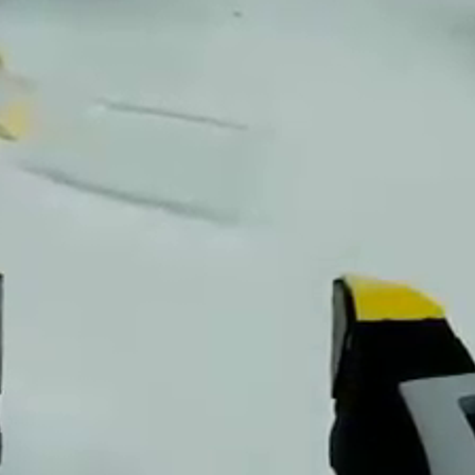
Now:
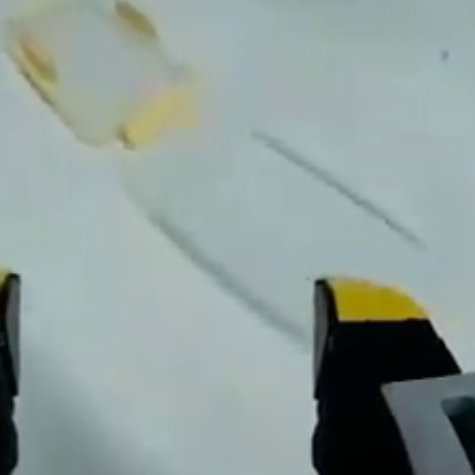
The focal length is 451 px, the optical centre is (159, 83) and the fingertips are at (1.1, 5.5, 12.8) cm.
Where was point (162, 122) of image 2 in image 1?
[30, 117]
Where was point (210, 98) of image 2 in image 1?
[63, 91]
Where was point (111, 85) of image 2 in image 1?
out of view
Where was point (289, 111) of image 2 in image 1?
[128, 83]
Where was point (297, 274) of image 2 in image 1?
[181, 180]
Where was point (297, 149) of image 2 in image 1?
[146, 105]
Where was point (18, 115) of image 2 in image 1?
out of view
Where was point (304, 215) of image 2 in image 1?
[169, 143]
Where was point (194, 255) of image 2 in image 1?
[91, 188]
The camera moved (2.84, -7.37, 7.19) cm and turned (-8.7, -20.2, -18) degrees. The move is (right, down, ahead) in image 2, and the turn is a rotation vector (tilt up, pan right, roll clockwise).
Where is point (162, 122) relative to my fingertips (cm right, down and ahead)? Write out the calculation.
Same point in image 1: (30, 117)
Lens distortion: small
Corrected for the turn = (30, 117) rotated by (8.7, 20.2, 18) degrees = (197, 33)
Disparity in y = 33 - 122 = -89 px
Pixels from centre = 33 - 83 = -50 px
Depth = (focal length * move down - pixels from centre * move ahead) / disparity = (451 * (-7.37) - (-50) * 7.19) / (-89) = (-3323.87 - (-359.5)) / (-89) = -2964.37 / (-89) = 33.3 cm
Right of the camera = (x - centre x) * depth / focal length = (162 - 159) * 33.3 / 451 = 0.2 cm
Down from the camera = (y - centre y) * depth / focal length = (122 - 83) * 33.3 / 451 = 2.9 cm
Offset = (right, down, depth) - fingertips = (0.2, 2.9, 33.3) - (1.1, 5.5, 12.8) = (-0.9, -2.6, 20.5) cm
Would closing now pinch that exact spot? no
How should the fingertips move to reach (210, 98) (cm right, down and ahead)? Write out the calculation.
Same point in image 1: (63, 91)
Lens distortion: small
Corrected for the turn = (63, 91) rotated by (8.7, 20.2, 18) degrees = (235, 18)
Disparity in y = 18 - 98 = -80 px
Pixels from centre = 18 - 83 = -65 px
Depth = (focal length * move down - pixels from centre * move ahead) / disparity = (451 * (-7.37) - (-65) * 7.19) / (-80) = (-3323.87 - (-467.35)) / (-80) = -2856.52 / (-80) = 35.7 cm
Right of the camera = (x - centre x) * depth / focal length = (210 - 159) * 35.7 / 451 = 4.0 cm
Down from the camera = (y - centre y) * depth / focal length = (98 - 83) * 35.7 / 451 = 1.2 cm
Offset = (right, down, depth) - fingertips = (4.0, 1.2, 35.7) - (1.1, 5.5, 12.8) = (2.9, -4.3, 22.9) cm
Would closing now pinch that exact spot? no
